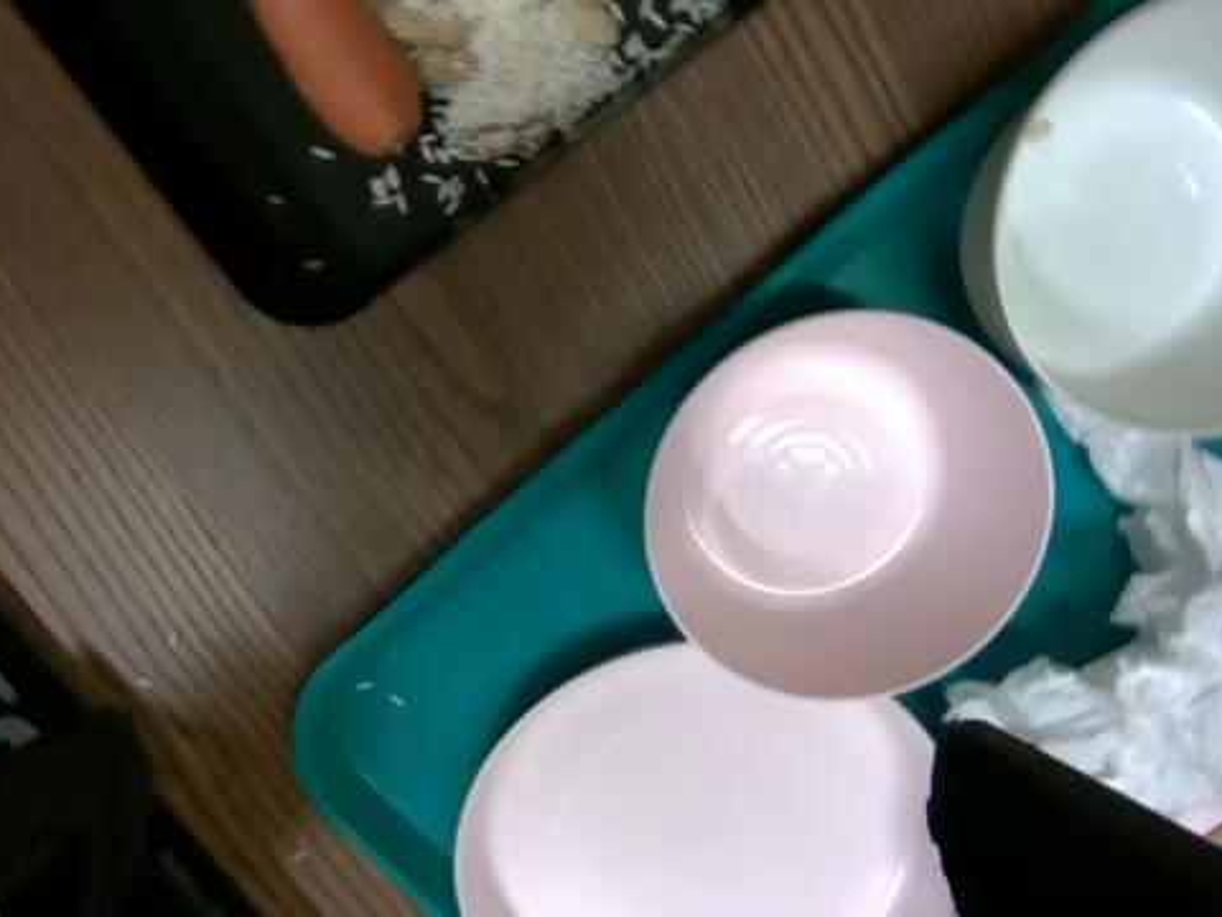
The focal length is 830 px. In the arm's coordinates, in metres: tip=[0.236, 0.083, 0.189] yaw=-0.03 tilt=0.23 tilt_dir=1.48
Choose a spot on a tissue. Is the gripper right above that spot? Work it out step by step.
Tissue: pixel (1215, 704)
Going straight down, the gripper lands at: (532, 431)
Error right in the image ≈ 0.211 m
Error up in the image ≈ -0.074 m
Image right, in the arm's axes = (cos(yaw), sin(yaw)) = (cos(-0.03), sin(-0.03)) = (1.000, -0.030)
Image up, in the arm's axes = (-sin(yaw), cos(yaw)) = (0.030, 1.000)
Move = error right × image right + error up × image up = 0.211 × (1.000, -0.030) + (-0.074) × (0.030, 1.000) = (0.209, -0.080) m
Goal = tip + move = (0.236, 0.083) + (0.209, -0.080) = (0.445, 0.003) m
Distance to move = √(0.209² + (-0.080)²) = 0.224 m
Lined up (within 0.02 m)? 0.224 ≥ 0.02, so no
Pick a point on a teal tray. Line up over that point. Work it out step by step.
Teal tray: pixel (530, 607)
Going straight down, the gripper lands at: (532, 431)
Error right in the image ≈ 0.000 m
Error up in the image ≈ -0.065 m
Image right, in the arm's axes = (cos(yaw), sin(yaw)) = (cos(-0.03), sin(-0.03)) = (1.000, -0.030)
Image up, in the arm's axes = (-sin(yaw), cos(yaw)) = (0.030, 1.000)
Move = error right × image right + error up × image up = 0.000 × (1.000, -0.030) + (-0.065) × (0.030, 1.000) = (-0.002, -0.065) m
Goal = tip + move = (0.236, 0.083) + (-0.002, -0.065) = (0.234, 0.018) m
Distance to move = √((-0.002)² + (-0.065)²) = 0.065 m
Lined up already (within 0.02 m)? 0.065 ≥ 0.02, so no
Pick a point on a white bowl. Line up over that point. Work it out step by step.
White bowl: pixel (1177, 192)
Going straight down, the gripper lands at: (532, 431)
Error right in the image ≈ 0.206 m
Error up in the image ≈ 0.081 m
Image right, in the arm's axes = (cos(yaw), sin(yaw)) = (cos(-0.03), sin(-0.03)) = (1.000, -0.030)
Image up, in the arm's axes = (-sin(yaw), cos(yaw)) = (0.030, 1.000)
Move = error right × image right + error up × image up = 0.206 × (1.000, -0.030) + 0.081 × (0.030, 1.000) = (0.208, 0.075) m
Goal = tip + move = (0.236, 0.083) + (0.208, 0.075) = (0.444, 0.158) m
Distance to move = √(0.208² + 0.075²) = 0.221 m
Lined up already (within 0.02 m)? 0.221 ≥ 0.02, so no
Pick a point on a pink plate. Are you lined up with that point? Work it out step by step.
Pink plate: pixel (696, 793)
Going straight down, the gripper lands at: (532, 431)
Error right in the image ≈ 0.064 m
Error up in the image ≈ -0.140 m
Image right, in the arm's axes = (cos(yaw), sin(yaw)) = (cos(-0.03), sin(-0.03)) = (1.000, -0.030)
Image up, in the arm's axes = (-sin(yaw), cos(yaw)) = (0.030, 1.000)
Move = error right × image right + error up × image up = 0.064 × (1.000, -0.030) + (-0.140) × (0.030, 1.000) = (0.060, -0.142) m
Goal = tip + move = (0.236, 0.083) + (0.060, -0.142) = (0.296, -0.059) m
Distance to move = √(0.060² + (-0.142)²) = 0.154 m
Lined up (within 0.02 m)? 0.154 ≥ 0.02, so no
